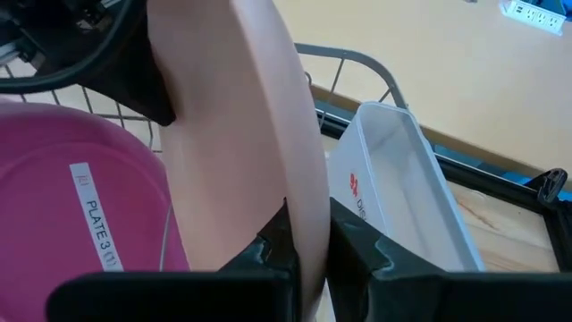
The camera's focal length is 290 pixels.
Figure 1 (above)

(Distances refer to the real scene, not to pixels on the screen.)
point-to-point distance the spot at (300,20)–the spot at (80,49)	46 cm
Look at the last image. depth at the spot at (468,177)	42 cm
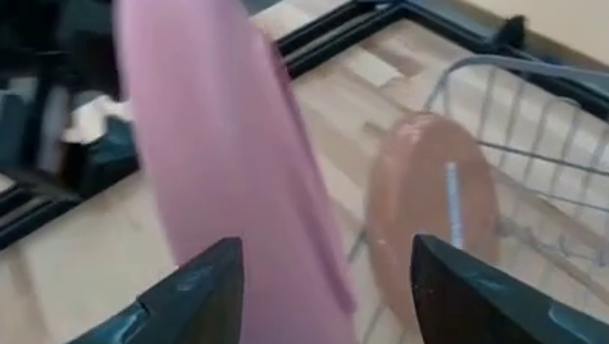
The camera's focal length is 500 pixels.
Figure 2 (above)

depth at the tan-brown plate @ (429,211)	38 cm
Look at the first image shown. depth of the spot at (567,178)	41 cm
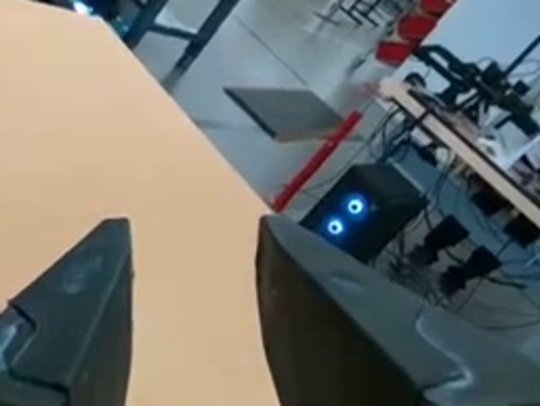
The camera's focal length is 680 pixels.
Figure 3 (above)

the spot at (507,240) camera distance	317 cm
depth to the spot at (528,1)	472 cm
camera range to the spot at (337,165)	321 cm
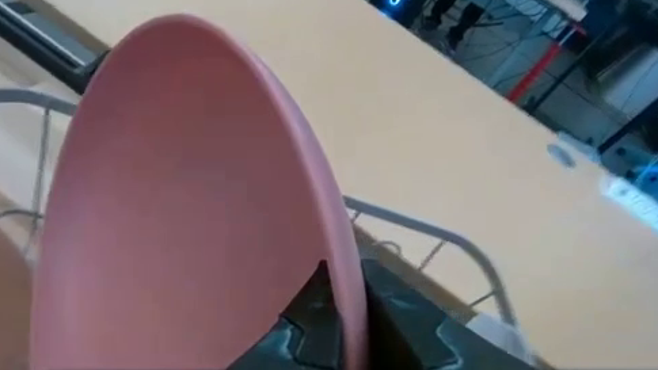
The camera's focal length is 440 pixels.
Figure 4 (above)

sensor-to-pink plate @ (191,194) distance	16 cm
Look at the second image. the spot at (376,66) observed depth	68 cm
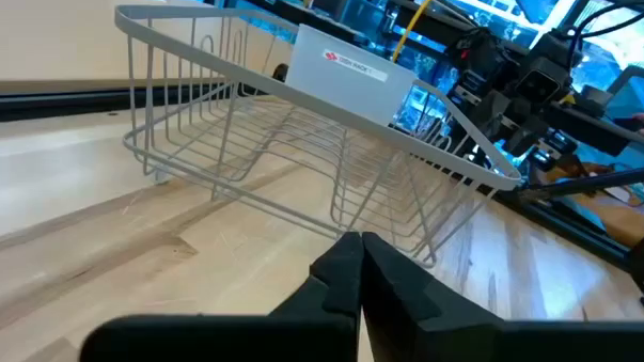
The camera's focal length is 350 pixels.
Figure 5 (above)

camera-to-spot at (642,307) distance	50 cm
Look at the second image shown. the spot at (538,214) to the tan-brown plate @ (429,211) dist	19 cm
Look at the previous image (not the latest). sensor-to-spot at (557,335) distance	58 cm
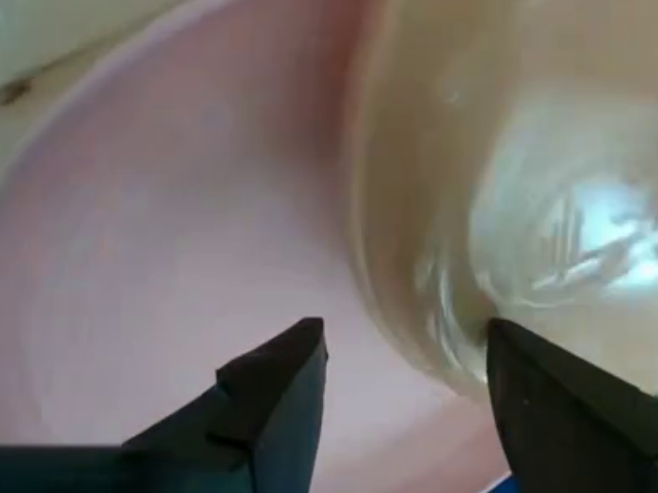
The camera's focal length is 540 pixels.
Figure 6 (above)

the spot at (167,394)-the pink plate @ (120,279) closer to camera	the pink plate @ (120,279)
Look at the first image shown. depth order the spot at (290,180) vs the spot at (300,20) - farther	the spot at (300,20)
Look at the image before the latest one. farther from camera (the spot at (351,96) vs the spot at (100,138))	the spot at (351,96)
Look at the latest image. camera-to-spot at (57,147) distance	11 cm
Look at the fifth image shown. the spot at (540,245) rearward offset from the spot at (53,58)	8 cm
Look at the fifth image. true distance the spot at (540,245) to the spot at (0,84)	76 cm
